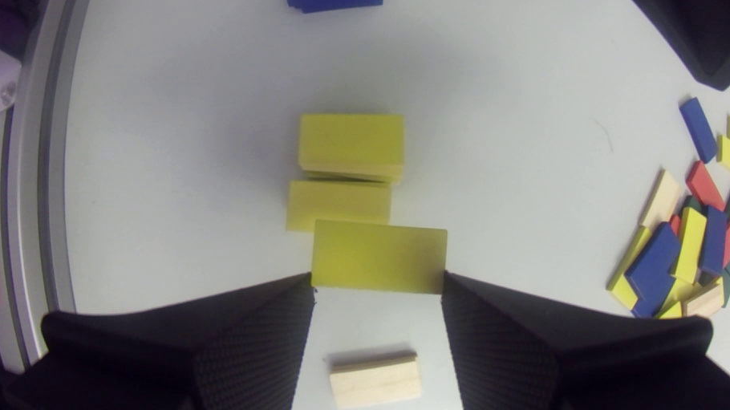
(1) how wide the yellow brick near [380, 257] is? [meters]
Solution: 0.025 m
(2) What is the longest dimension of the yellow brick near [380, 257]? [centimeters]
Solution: 5.1 cm
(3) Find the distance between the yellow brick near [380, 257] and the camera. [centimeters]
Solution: 13.9 cm
